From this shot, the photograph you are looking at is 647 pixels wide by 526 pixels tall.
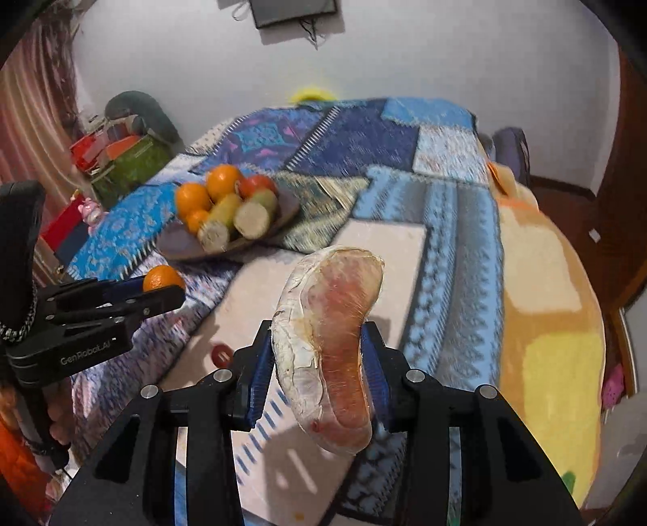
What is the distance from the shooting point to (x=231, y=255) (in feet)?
0.881

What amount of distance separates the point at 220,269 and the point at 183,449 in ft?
0.606

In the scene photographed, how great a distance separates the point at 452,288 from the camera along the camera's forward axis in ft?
0.638

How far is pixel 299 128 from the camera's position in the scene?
0.470 meters

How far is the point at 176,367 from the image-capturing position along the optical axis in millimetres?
185

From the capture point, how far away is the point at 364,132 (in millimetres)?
417

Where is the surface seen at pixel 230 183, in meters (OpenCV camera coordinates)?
(-0.119, -0.118, 0.321)

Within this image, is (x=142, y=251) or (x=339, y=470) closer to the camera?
(x=339, y=470)

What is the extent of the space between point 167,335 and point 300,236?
175 millimetres

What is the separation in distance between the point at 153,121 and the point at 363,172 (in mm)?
1490

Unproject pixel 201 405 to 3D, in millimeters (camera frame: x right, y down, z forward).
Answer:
(-35, 42, 62)

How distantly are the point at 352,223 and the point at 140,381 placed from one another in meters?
0.277

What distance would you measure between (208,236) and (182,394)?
0.198 meters

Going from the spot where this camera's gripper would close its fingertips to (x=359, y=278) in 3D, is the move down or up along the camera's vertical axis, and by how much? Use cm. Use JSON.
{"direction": "up", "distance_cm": 3.1}

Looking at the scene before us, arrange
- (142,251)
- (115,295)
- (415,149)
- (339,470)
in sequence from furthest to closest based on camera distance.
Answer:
(415,149) > (142,251) > (115,295) > (339,470)

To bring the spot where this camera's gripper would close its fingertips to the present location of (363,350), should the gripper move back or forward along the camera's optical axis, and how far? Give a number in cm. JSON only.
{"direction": "back", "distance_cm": 2.1}

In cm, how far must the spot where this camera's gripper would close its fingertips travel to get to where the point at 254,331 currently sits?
9.2

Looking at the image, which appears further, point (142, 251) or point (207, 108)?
point (207, 108)

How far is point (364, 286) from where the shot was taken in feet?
0.414

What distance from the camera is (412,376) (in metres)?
0.075

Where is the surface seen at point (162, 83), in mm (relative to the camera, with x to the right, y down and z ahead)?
(-941, -1133, 994)

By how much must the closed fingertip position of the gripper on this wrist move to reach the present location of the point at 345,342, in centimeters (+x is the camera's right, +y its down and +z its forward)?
(1.2, -0.2, -1.8)

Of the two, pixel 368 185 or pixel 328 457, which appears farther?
pixel 368 185

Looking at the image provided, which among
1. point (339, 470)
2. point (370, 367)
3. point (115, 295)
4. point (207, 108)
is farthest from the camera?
point (207, 108)

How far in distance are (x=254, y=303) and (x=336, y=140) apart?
0.357 meters

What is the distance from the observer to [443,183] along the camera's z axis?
309 mm

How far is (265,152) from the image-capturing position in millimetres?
436
